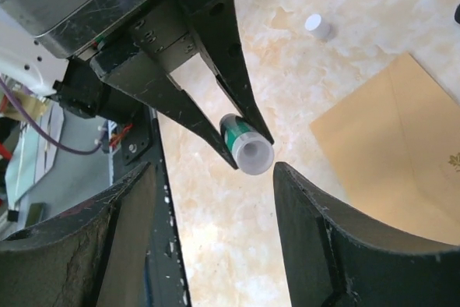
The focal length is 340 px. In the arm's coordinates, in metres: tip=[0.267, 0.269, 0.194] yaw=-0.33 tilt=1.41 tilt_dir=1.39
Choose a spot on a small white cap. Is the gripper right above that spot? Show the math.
Small white cap: pixel (316, 26)
Spot straight below the gripper: (366, 227)
Error right in the image ≈ -0.004 m
Error up in the image ≈ 0.200 m
Image right, in the arm's axes = (cos(yaw), sin(yaw)) = (cos(-0.33), sin(-0.33)) = (0.946, -0.324)
Image up, in the arm's axes = (-sin(yaw), cos(yaw)) = (0.324, 0.946)
Move = error right × image right + error up × image up = -0.004 × (0.946, -0.324) + 0.200 × (0.324, 0.946) = (0.061, 0.190) m
Target = tip + move = (0.267, 0.269) + (0.061, 0.190) = (0.328, 0.459) m
Distance to move = √(0.061² + 0.190²) = 0.200 m
Lined up (within 0.02 m)? 0.200 ≥ 0.02, so no
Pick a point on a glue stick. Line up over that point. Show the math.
Glue stick: pixel (249, 146)
Spot straight below the gripper: (366, 227)
Error right in the image ≈ 0.006 m (measured in the arm's xy plane; from this camera angle, the point appears left of the landing spot)
Error up in the image ≈ 0.015 m
Image right, in the arm's axes = (cos(yaw), sin(yaw)) = (cos(-0.33), sin(-0.33)) = (0.946, -0.324)
Image up, in the arm's axes = (-sin(yaw), cos(yaw)) = (0.324, 0.946)
Move = error right × image right + error up × image up = 0.006 × (0.946, -0.324) + 0.015 × (0.324, 0.946) = (0.011, 0.012) m
Target = tip + move = (0.267, 0.269) + (0.011, 0.012) = (0.278, 0.281) m
Distance to move = √(0.011² + 0.012²) = 0.016 m
Lined up already (within 0.02 m)? 0.016 < 0.02, so yes
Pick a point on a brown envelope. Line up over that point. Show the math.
Brown envelope: pixel (428, 174)
Spot straight below the gripper: (366, 227)
Error right in the image ≈ 0.054 m
Error up in the image ≈ 0.030 m
Image right, in the arm's axes = (cos(yaw), sin(yaw)) = (cos(-0.33), sin(-0.33)) = (0.946, -0.324)
Image up, in the arm's axes = (-sin(yaw), cos(yaw)) = (0.324, 0.946)
Move = error right × image right + error up × image up = 0.054 × (0.946, -0.324) + 0.030 × (0.324, 0.946) = (0.061, 0.011) m
Target = tip + move = (0.267, 0.269) + (0.061, 0.011) = (0.328, 0.280) m
Distance to move = √(0.061² + 0.011²) = 0.062 m
Lined up already (within 0.02 m)? 0.062 ≥ 0.02, so no
